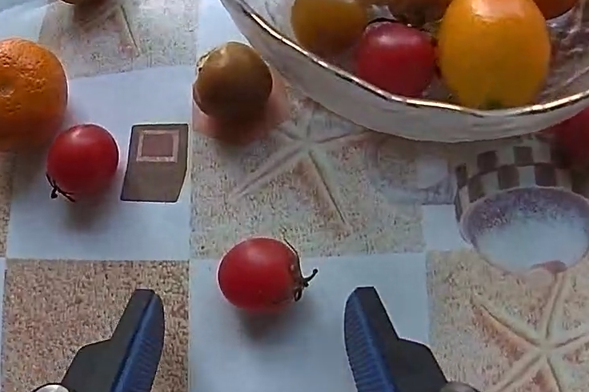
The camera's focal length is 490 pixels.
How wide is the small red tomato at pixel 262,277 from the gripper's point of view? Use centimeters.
2.1 centimeters
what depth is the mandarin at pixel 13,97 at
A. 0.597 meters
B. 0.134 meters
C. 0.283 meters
B. 0.134 meters
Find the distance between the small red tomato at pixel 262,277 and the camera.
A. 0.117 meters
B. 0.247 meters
A. 0.117 meters
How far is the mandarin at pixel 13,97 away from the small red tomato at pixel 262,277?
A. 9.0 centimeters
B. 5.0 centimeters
A. 9.0 centimeters
